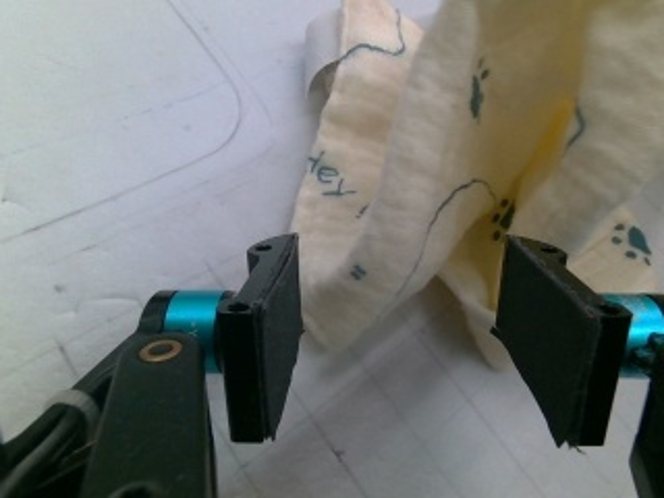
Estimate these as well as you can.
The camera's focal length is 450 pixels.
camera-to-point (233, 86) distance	16.2 cm
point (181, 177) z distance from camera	13.9 cm
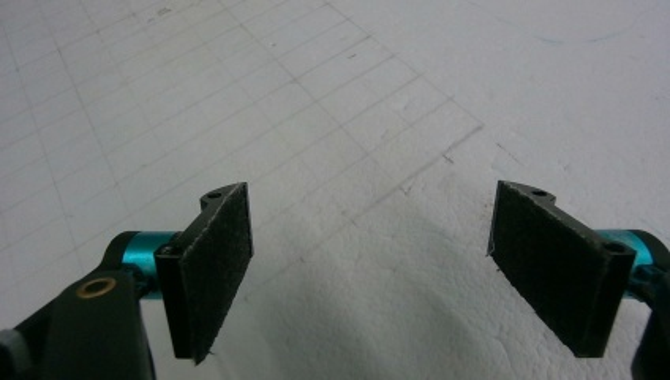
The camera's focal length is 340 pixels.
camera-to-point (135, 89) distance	18.1 cm
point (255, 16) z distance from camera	20.1 cm
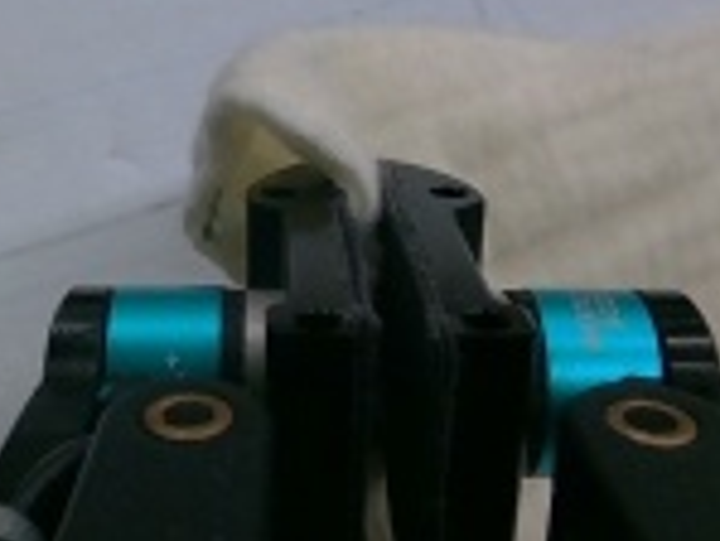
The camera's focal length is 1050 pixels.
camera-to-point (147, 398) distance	7.2 cm
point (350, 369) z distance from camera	8.1 cm
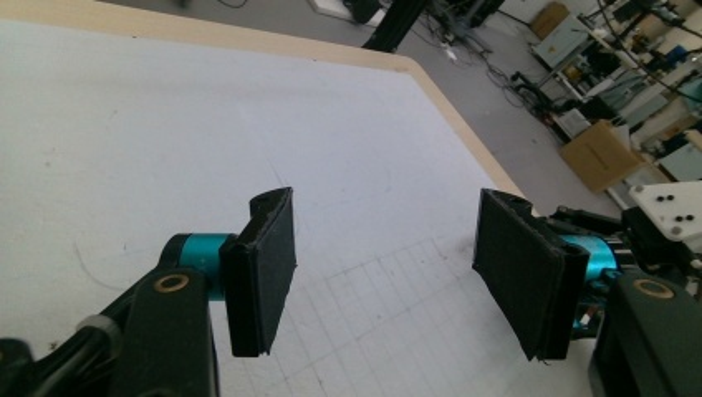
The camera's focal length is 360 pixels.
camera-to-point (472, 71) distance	292.9 cm
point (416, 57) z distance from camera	246.1 cm
